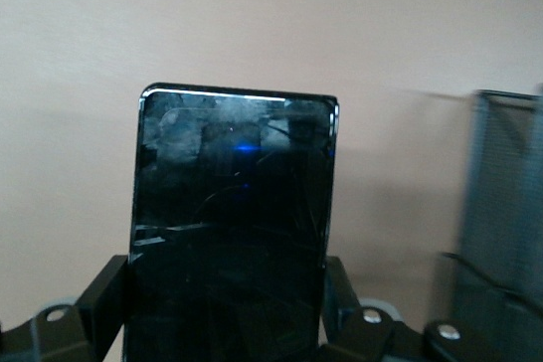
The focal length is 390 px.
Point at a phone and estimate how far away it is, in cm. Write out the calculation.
Position in the image: (235, 170)
Edges: (131, 224), (327, 239)
Size in pixels = sqrt((327 - 131)^2 + (239 - 224)^2) = 197 px
Physical size: about 7.2 cm
Distance from the camera = focal length * physical size / size in pixels = 390 * 7.2 / 197 = 14.3 cm
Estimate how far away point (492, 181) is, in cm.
27.8
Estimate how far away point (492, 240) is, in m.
0.266
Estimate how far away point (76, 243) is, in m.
0.289
